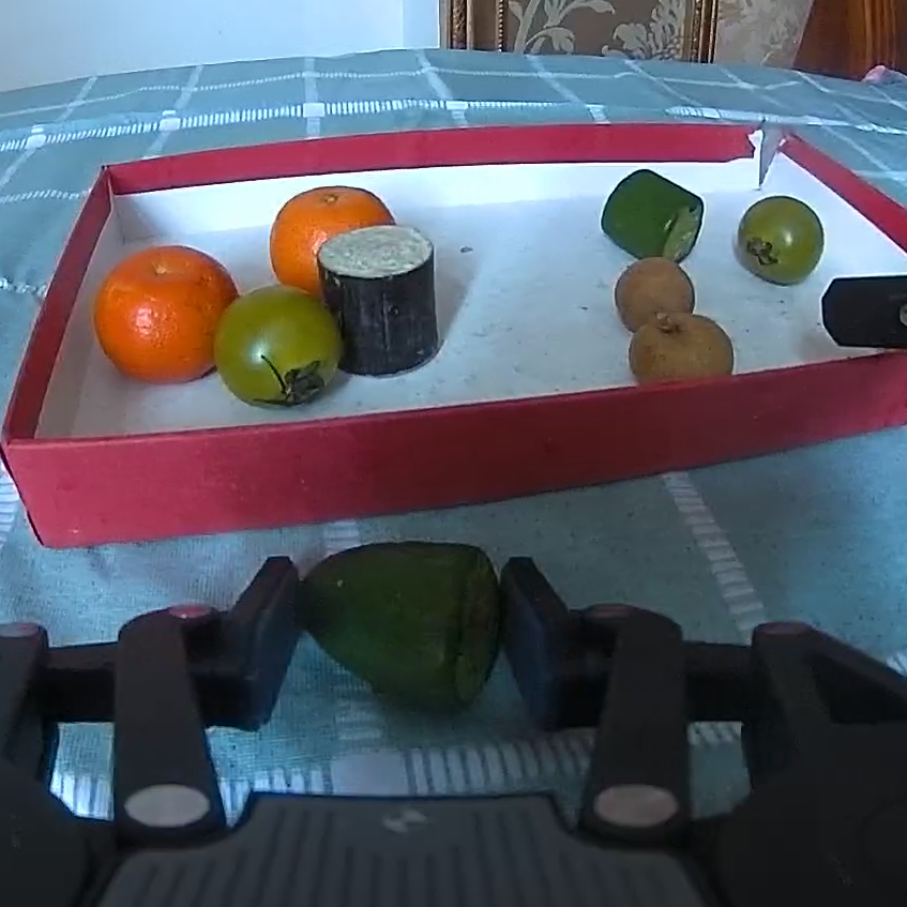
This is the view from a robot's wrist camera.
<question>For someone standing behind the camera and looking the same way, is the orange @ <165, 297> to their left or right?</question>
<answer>left</answer>
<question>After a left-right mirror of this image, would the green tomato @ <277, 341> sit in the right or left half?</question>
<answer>right</answer>
